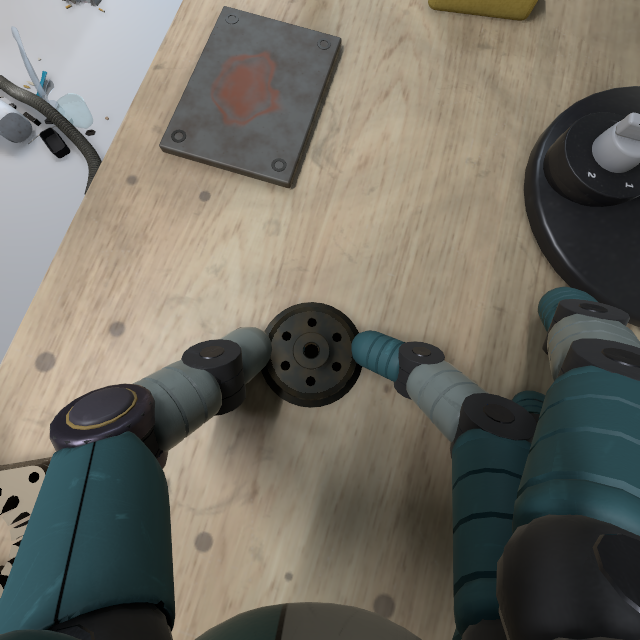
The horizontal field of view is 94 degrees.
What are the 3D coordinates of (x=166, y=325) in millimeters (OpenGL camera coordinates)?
(-112, -4, -218)

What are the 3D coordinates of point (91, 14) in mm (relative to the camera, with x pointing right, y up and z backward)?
(-1054, 1409, -1370)

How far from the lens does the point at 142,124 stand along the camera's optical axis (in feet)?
0.813

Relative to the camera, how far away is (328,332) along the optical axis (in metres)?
0.199

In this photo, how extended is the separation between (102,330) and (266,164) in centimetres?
17.6

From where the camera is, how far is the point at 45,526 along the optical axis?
0.078 m

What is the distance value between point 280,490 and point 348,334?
0.114 meters

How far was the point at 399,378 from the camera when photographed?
175mm

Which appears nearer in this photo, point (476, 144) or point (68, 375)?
point (68, 375)

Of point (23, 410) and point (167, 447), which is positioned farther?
point (23, 410)

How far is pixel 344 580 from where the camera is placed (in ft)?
0.626

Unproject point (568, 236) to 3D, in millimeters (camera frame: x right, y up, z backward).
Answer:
(184, 62, -220)

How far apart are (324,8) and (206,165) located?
19.2 cm

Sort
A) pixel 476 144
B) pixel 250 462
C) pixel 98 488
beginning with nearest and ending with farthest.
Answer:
pixel 98 488, pixel 250 462, pixel 476 144

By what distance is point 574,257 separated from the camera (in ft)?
0.716

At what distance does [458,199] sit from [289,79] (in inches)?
6.83

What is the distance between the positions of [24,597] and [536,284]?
0.299 meters

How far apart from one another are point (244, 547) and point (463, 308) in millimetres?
225

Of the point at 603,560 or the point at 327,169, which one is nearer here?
the point at 603,560

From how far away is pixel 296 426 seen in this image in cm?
20.7

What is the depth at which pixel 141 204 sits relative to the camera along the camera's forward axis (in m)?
0.235

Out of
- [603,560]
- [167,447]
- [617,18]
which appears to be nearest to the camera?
[603,560]

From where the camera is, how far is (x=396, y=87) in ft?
0.856
